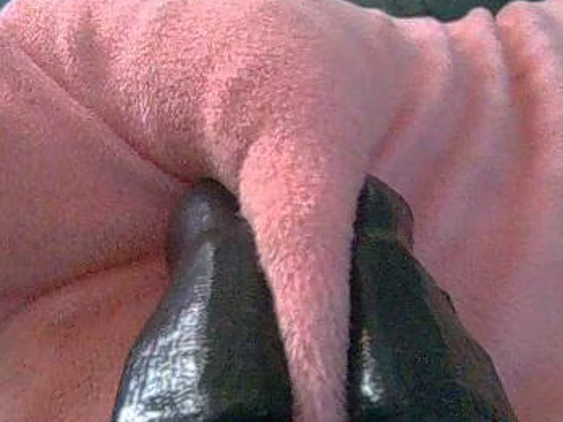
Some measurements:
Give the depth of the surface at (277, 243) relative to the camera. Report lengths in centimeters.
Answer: 6.9 centimeters, roughly.
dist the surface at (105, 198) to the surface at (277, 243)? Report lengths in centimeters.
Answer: Approximately 4.5 centimeters.
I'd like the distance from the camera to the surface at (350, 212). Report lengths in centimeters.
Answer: 7.6 centimeters or so.
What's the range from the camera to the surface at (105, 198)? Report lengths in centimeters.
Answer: I'd say 10.5 centimeters.
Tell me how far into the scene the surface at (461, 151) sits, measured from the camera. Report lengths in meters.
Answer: Around 0.117 meters.
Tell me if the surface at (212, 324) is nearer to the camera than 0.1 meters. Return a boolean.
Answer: True
